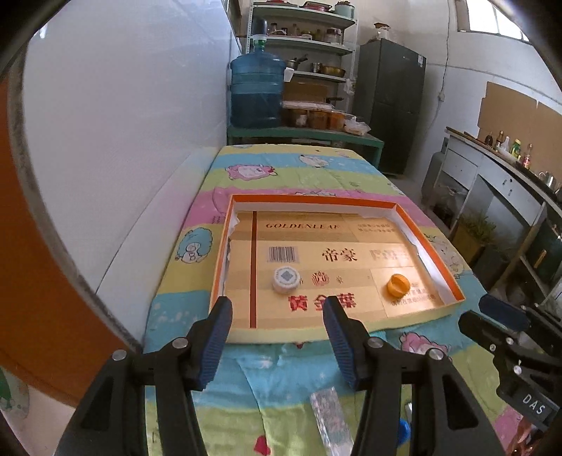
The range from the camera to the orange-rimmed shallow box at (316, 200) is 34.7 cm.
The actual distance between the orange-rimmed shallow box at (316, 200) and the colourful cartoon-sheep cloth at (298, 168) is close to 21.6 cm.
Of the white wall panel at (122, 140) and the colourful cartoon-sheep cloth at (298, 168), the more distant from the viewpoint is the colourful cartoon-sheep cloth.
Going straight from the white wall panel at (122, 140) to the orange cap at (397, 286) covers 34.7 cm.
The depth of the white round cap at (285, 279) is 22.8 cm.
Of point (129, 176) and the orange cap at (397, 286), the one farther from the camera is the orange cap at (397, 286).
